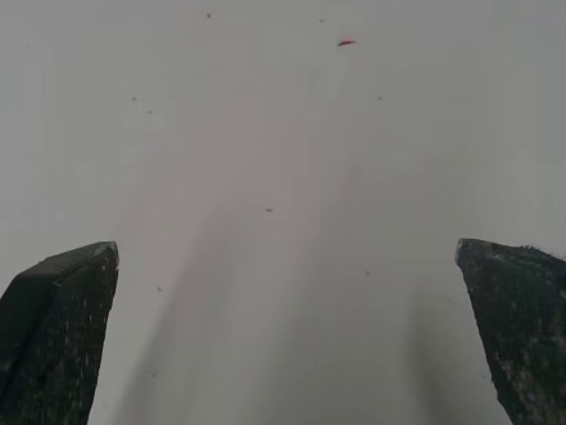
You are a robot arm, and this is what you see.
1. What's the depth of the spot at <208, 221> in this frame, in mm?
171 mm
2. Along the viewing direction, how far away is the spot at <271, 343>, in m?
0.145 m
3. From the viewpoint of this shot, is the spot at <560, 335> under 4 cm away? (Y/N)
N
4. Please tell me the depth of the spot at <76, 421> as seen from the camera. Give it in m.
0.076 m
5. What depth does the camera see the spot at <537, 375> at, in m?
0.078 m
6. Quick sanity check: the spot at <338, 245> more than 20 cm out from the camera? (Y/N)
N
